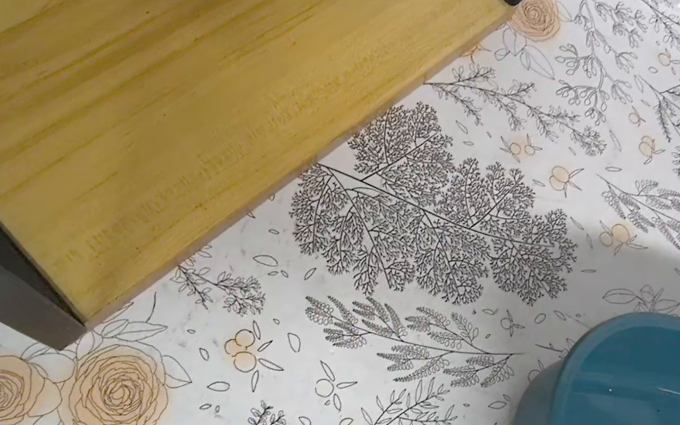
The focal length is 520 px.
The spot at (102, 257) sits 9.2 in from the camera.
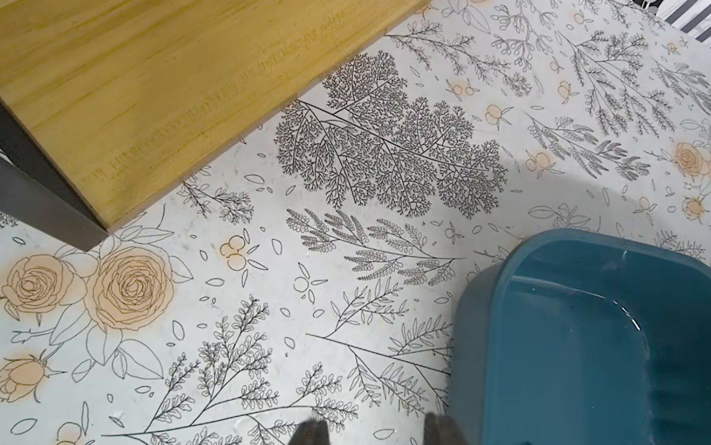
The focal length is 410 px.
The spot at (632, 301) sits 10.8 in from the camera.
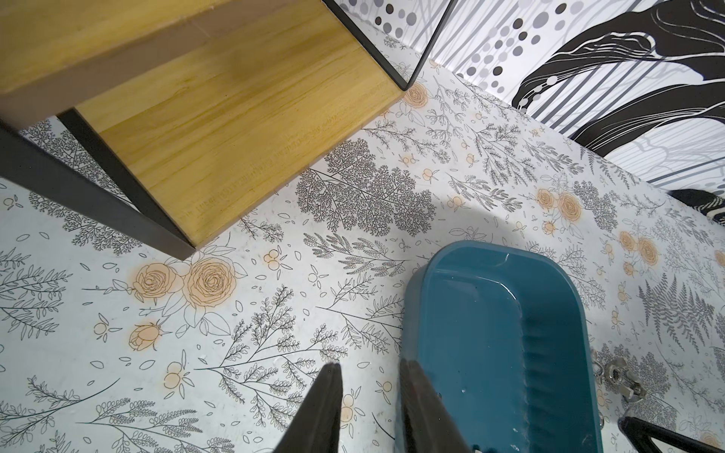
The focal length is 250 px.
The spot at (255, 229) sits 9.2 in from the camera.
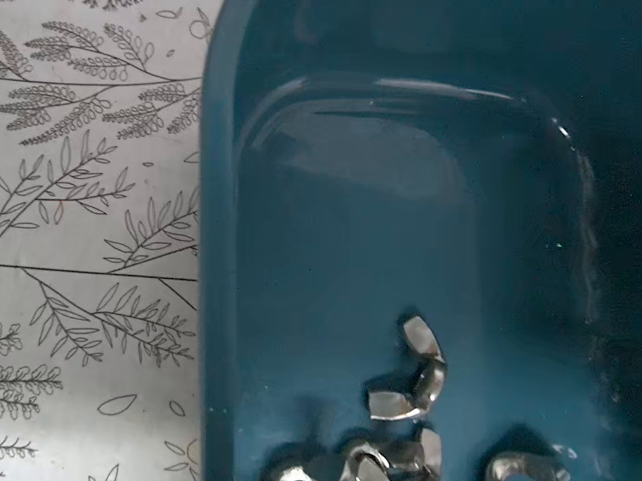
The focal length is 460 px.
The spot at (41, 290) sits 4.7 in from the camera.
